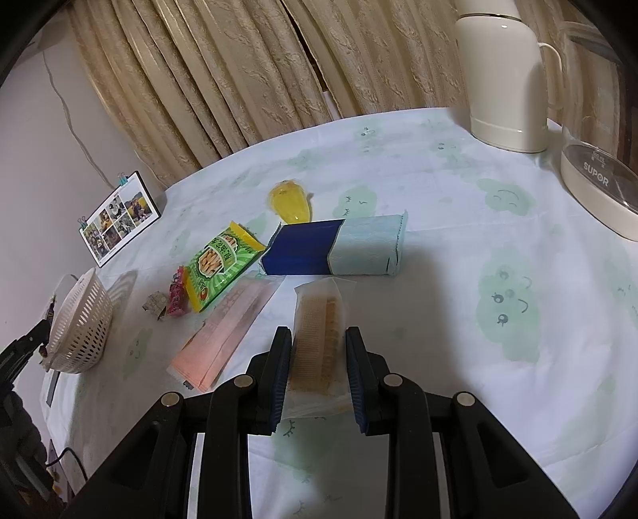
| pixel of the yellow jelly cup | [291, 202] |
| the spot at [325, 81] depth from viewpoint | 0.65m |
| farther from viewpoint the pink flat packet vs the spot at [394, 135] | the spot at [394, 135] |
| can see the green snack bag | Y |
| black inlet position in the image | no black inlet visible |
| lens-to-spot at [389, 149] distance | 0.29m |
| pixel of the small pink candy | [177, 293] |
